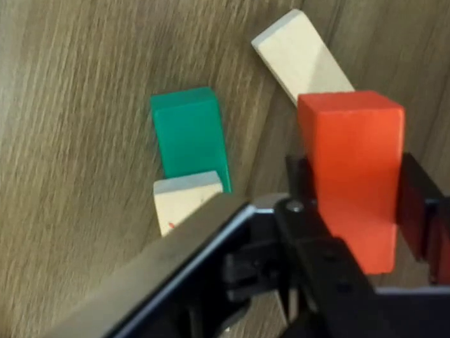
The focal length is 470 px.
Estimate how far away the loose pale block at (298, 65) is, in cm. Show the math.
Actual size ≈ 3.0 cm
Endpoints: (276, 80), (327, 47)
Size in pixels = √((327 - 276)² + (80 - 47)²) = 61 px
Depth = focal length × actual size / size in pixels = 470 × 3.0 / 61 = 23.1 cm
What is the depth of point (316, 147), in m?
0.154
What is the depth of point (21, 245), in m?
0.230
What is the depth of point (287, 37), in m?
0.223
